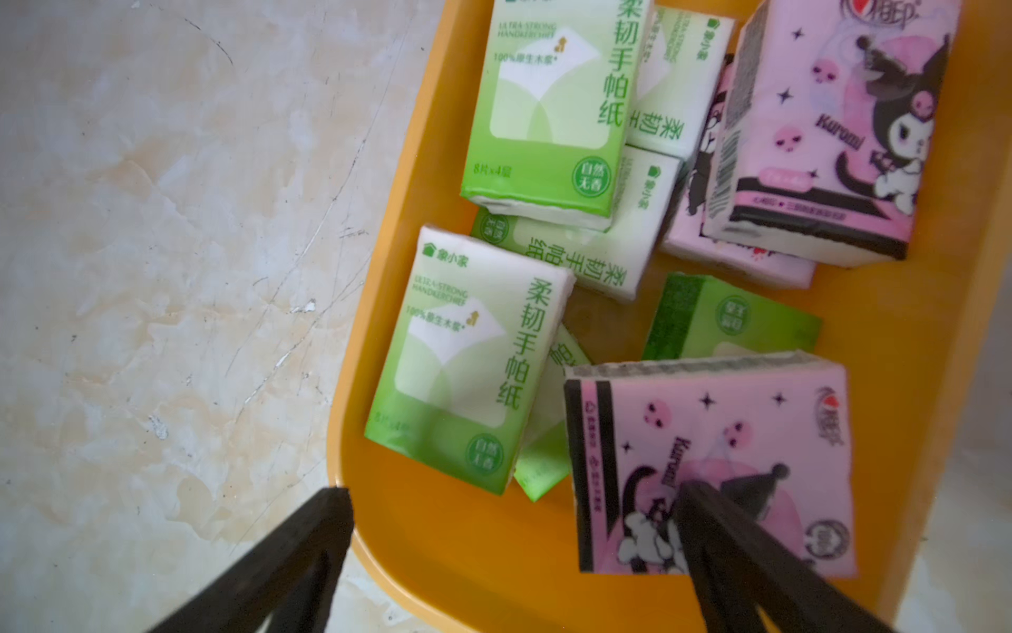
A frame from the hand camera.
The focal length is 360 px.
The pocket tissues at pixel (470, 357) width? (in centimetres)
5.4 cm

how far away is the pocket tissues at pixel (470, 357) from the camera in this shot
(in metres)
0.120 m

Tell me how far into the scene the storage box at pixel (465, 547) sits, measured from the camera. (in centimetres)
13.1 cm

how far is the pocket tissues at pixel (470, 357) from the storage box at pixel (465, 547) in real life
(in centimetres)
6.8 cm

